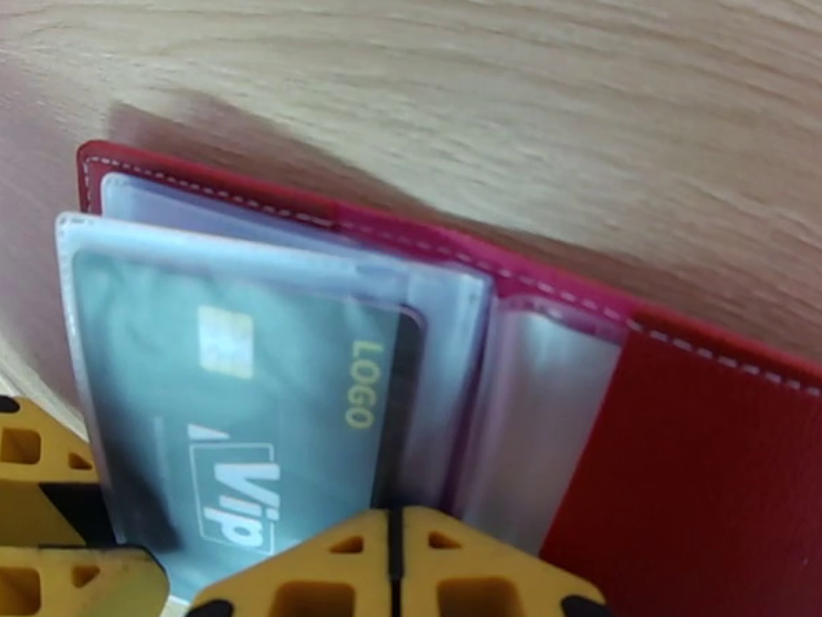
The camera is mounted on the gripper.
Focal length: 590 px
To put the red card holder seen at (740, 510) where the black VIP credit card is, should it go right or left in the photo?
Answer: left
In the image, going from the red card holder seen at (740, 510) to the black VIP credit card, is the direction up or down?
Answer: up
